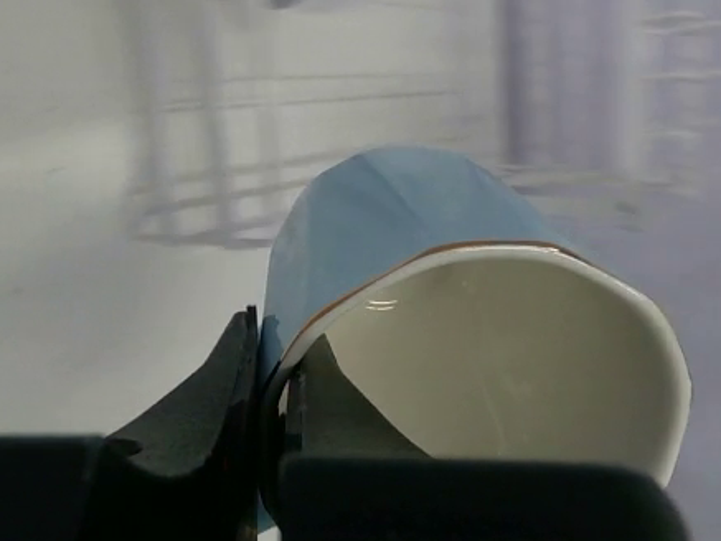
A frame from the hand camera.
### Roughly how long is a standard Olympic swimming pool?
An Olympic swimming pool is 50 metres long.

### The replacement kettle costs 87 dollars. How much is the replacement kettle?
87 dollars

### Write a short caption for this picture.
A gripper grasps a blue cup by its rim, with a blurry white wire rack behind it.

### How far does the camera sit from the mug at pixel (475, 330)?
Around 7 in.

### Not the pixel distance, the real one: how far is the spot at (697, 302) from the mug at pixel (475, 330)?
Around 26 in.

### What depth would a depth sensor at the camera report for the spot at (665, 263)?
Around 30 in.

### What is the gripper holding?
A blue cup with a cream inside

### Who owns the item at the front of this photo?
The photo can't tell me that.

